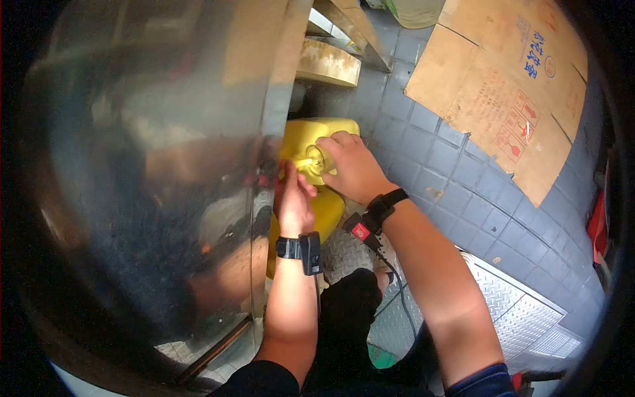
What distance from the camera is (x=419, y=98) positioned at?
0.501m

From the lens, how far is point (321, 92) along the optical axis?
0.648 meters

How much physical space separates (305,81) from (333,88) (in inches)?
4.70

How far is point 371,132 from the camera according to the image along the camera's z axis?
2.031ft

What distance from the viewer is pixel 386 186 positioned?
1.049 ft

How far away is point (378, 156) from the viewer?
64.1 centimetres

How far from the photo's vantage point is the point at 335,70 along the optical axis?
1.242 feet

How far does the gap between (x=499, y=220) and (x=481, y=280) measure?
0.868 feet

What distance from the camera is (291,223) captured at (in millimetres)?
343

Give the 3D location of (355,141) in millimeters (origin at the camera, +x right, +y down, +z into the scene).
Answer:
(79, -96, 354)

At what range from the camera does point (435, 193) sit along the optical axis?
0.577 metres

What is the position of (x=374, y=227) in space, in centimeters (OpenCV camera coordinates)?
(9.9, 5.2, 30.9)

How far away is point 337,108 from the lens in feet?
2.120

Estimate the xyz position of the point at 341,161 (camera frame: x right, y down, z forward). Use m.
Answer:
(0.049, -0.054, 0.328)
